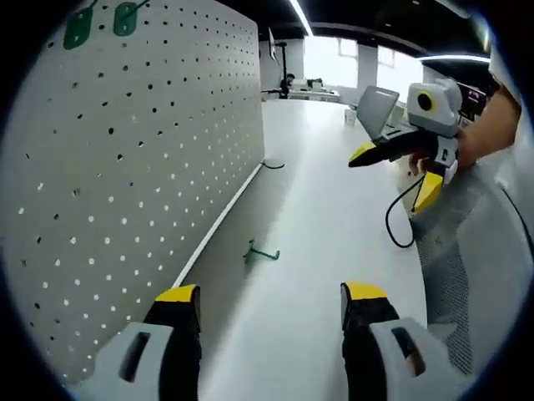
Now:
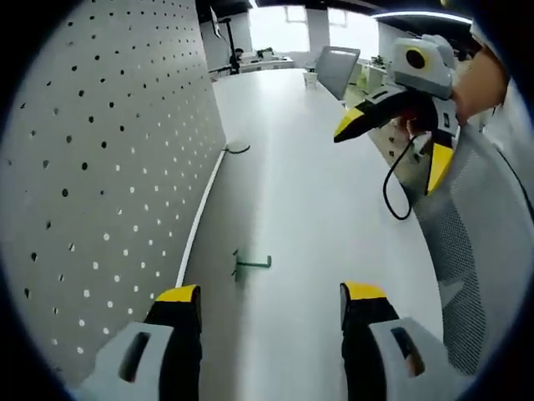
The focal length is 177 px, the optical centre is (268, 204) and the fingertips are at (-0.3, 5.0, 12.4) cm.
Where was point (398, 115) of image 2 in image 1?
[409, 153]
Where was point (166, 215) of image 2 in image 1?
[194, 206]
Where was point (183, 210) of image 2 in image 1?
[209, 208]
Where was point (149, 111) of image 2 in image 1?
[198, 119]
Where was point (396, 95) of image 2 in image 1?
[408, 134]
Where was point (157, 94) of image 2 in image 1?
[208, 105]
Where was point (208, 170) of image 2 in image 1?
[240, 180]
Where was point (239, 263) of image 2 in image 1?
[252, 249]
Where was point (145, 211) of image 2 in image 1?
[176, 198]
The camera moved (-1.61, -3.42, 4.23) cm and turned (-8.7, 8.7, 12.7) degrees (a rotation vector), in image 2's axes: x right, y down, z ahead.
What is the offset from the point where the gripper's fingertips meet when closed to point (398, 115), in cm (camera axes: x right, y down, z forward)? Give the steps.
Match in image 1: (409, 153)
Lens distortion: too large to triangulate
Depth: about 14.9 cm
Right of the camera: about 15.5 cm
Down from the camera: about -10.6 cm
Offset = (right, down, depth) - fingertips = (15.5, -10.6, 14.9) - (-0.3, 5.0, 12.4) = (15.8, -15.6, 2.5) cm
Between the fingers? no
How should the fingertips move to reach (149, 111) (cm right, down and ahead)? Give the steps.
Match in image 1: (198, 119)
Lens distortion: too large to triangulate
Depth: about 13.6 cm
Right of the camera: about -12.6 cm
Down from the camera: about -9.8 cm
Offset = (right, down, depth) - fingertips = (-12.6, -9.8, 13.6) - (-0.3, 5.0, 12.4) = (-12.3, -14.8, 1.2) cm
Between the fingers? no
